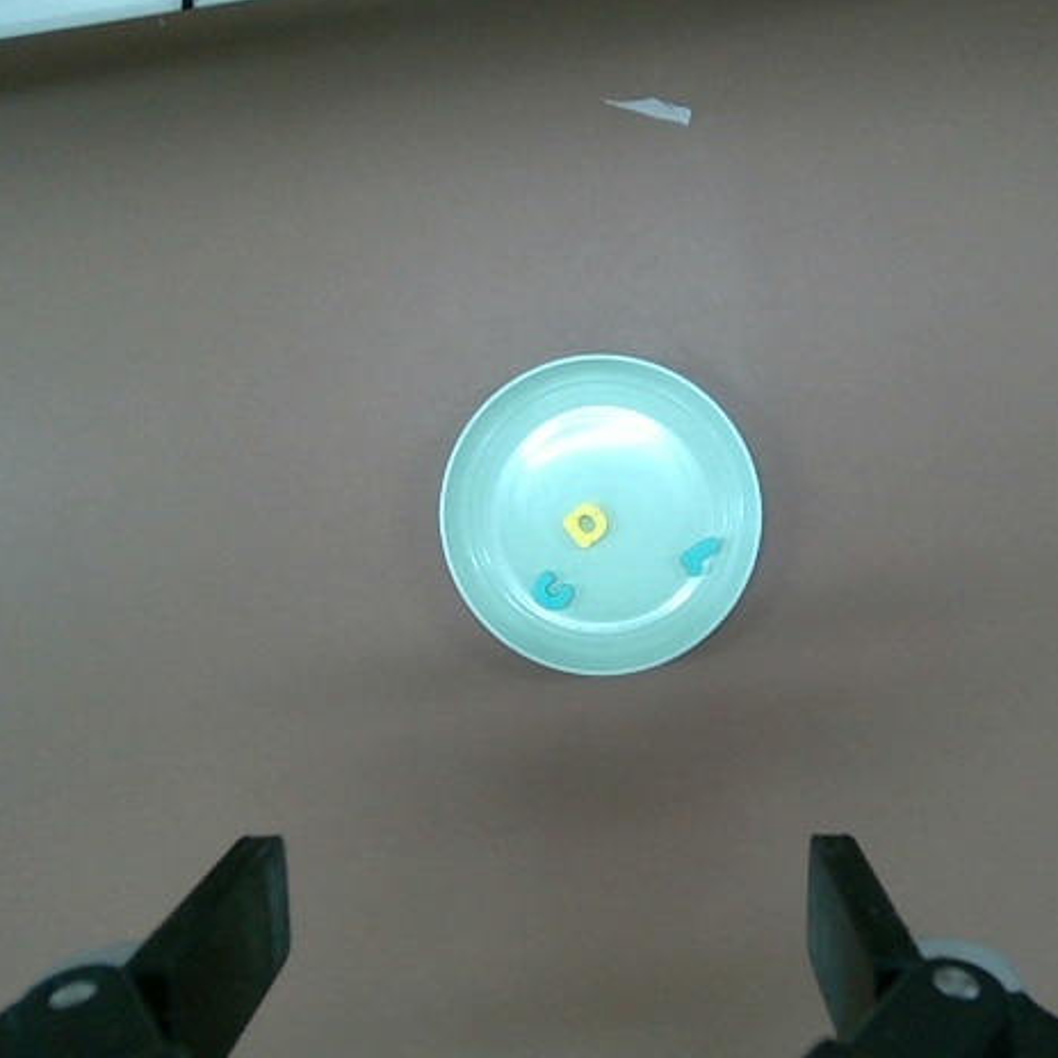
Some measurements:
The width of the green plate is 197 millimetres.
